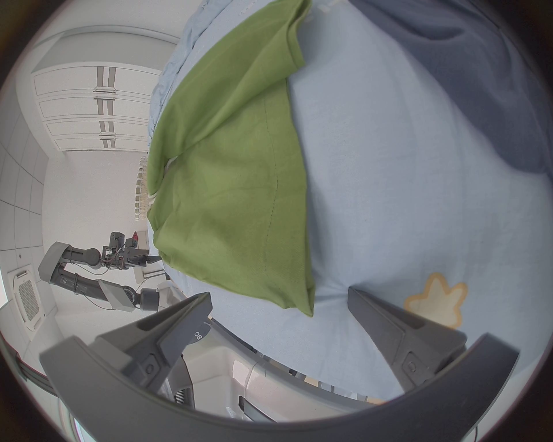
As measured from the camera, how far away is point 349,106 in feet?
0.215

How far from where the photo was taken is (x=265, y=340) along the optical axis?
0.127 meters

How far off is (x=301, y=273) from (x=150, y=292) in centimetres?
55.8

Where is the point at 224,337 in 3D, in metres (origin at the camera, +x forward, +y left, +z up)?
(0.200, 0.084, -0.192)

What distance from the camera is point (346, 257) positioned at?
0.248 ft

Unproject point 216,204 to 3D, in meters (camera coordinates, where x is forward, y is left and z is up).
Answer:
(0.141, 0.058, 0.016)

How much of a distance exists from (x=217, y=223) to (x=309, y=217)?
3.27 inches

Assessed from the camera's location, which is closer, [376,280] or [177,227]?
[376,280]

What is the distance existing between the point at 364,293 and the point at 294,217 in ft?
0.199

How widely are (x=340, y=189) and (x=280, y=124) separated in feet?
0.208

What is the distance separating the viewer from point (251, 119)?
0.360ft

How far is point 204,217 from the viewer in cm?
14.8

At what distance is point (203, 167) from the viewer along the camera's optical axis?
156mm

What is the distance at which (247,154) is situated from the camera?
0.377 feet

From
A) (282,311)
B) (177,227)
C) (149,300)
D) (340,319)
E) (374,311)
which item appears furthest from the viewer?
(149,300)

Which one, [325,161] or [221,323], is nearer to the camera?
[325,161]

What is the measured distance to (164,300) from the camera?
14.82 inches

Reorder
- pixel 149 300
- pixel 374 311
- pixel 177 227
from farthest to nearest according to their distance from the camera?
1. pixel 149 300
2. pixel 177 227
3. pixel 374 311

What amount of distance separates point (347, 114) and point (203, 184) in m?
0.155

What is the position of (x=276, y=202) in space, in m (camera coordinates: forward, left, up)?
(0.100, -0.001, 0.013)

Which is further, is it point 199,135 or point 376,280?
point 199,135

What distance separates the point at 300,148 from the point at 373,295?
0.096 m

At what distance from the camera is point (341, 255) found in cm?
7.8
